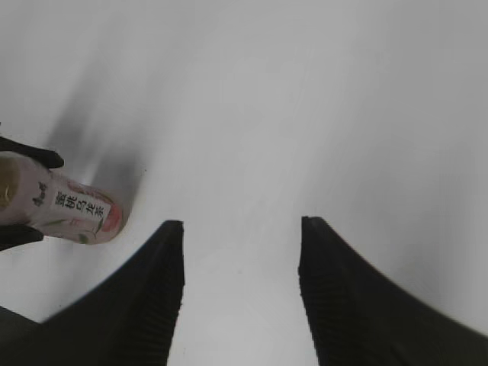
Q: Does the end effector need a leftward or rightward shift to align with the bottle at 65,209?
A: left
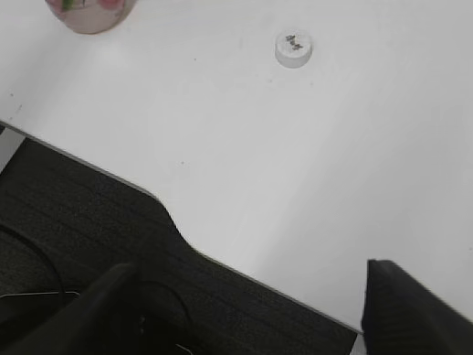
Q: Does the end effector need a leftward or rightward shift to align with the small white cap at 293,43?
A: right
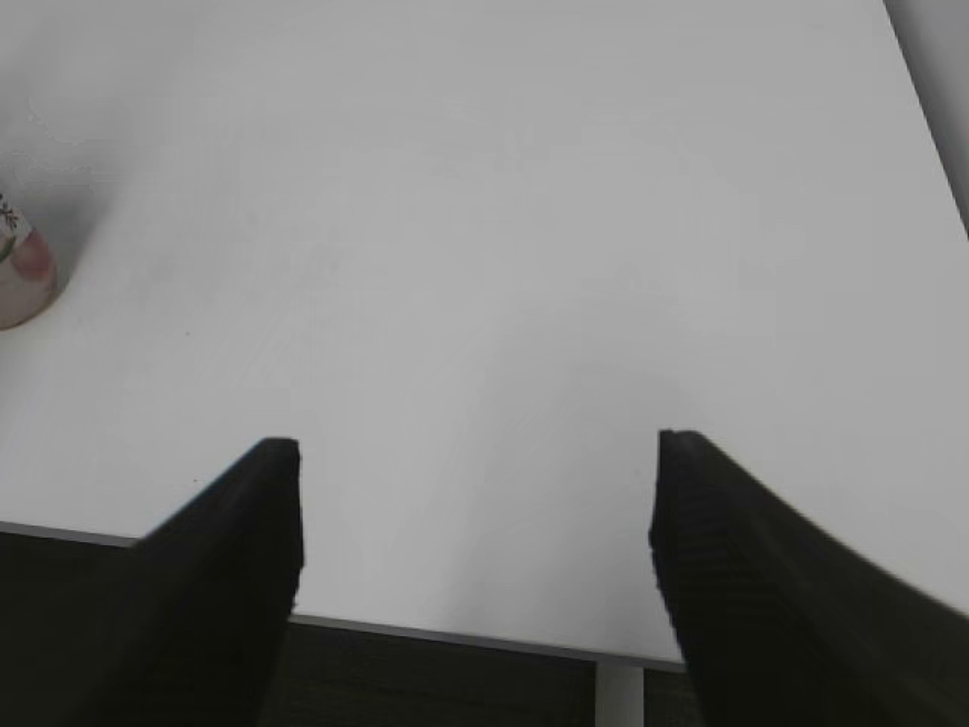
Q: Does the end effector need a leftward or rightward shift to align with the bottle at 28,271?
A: left
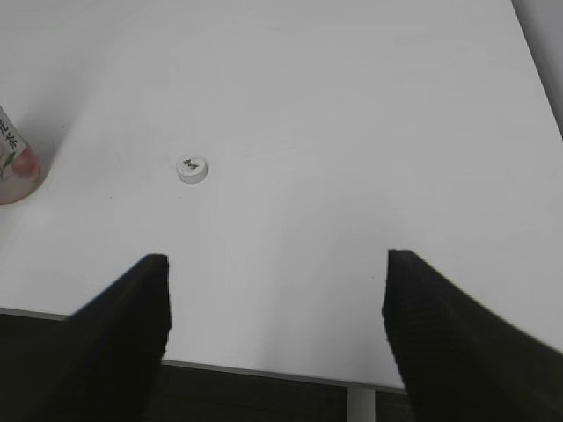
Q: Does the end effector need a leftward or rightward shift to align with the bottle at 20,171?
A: left
